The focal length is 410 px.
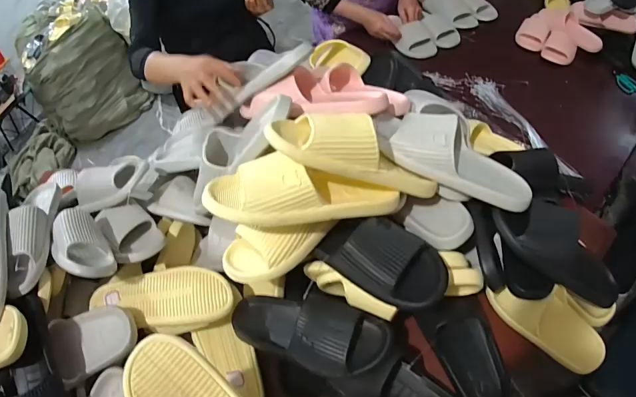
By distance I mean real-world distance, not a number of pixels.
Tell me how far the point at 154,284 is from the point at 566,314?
69.5cm

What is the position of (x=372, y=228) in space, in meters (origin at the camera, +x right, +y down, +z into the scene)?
(0.071, 0.039, 0.533)

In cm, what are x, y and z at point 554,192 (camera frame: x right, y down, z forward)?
(40.2, -1.6, 61.7)

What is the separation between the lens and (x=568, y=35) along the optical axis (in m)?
1.111

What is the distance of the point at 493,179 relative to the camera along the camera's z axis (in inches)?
23.09

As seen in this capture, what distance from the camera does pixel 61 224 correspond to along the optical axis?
1.859ft

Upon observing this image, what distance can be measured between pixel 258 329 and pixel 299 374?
103 mm

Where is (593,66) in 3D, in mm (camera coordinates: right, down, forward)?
(949, -503, 1162)

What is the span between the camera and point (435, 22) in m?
1.250

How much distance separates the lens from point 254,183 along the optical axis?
0.500 metres

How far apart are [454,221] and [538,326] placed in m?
0.227

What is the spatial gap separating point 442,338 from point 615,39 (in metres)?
1.254

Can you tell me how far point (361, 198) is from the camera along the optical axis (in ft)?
1.820

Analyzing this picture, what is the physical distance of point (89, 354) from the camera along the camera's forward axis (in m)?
0.524

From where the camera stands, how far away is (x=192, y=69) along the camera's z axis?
662 millimetres

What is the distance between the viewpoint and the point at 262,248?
567 mm
